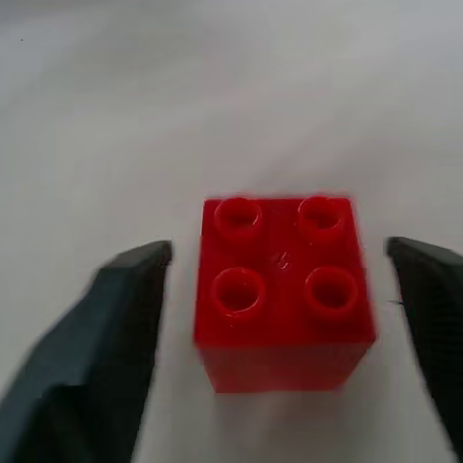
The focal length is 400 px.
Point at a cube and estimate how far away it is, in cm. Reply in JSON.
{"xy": [284, 288], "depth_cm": 8.1}
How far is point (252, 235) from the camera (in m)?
0.086
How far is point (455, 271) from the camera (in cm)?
7.6
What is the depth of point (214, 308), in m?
0.076
